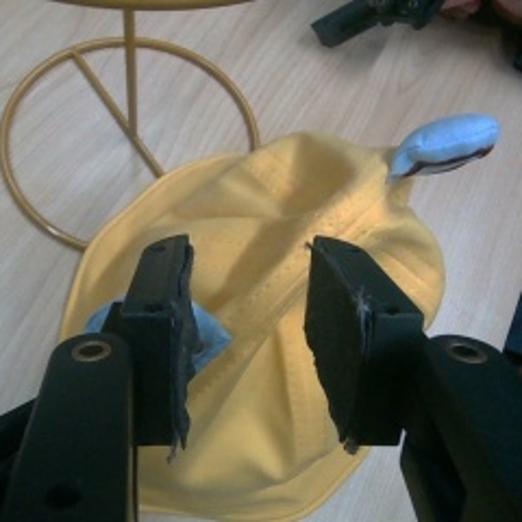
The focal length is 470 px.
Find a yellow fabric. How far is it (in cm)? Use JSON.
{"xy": [262, 464], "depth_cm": 17.5}
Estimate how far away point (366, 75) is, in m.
0.34
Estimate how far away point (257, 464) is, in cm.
17.4
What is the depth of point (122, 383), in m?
0.07
